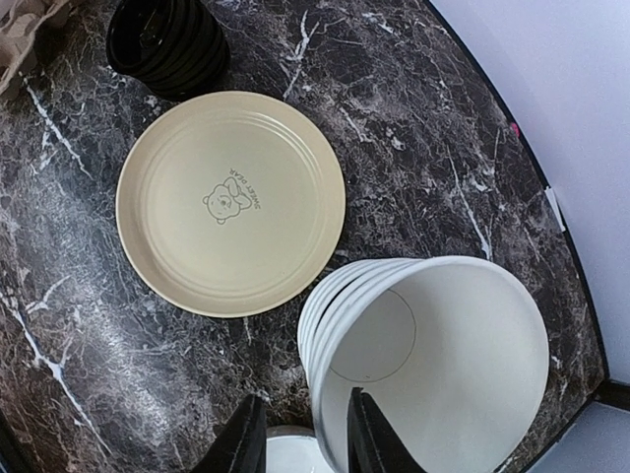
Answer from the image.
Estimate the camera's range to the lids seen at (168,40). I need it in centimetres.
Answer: 21.1 centimetres or so.
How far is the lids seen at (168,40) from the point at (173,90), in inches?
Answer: Just about 2.5 inches.
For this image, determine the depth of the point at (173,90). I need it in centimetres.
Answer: That's 27.0 centimetres.
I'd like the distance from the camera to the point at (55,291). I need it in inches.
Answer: Maybe 10.5 inches.
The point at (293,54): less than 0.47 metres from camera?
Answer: Yep.
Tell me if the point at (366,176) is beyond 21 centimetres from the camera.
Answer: Yep.
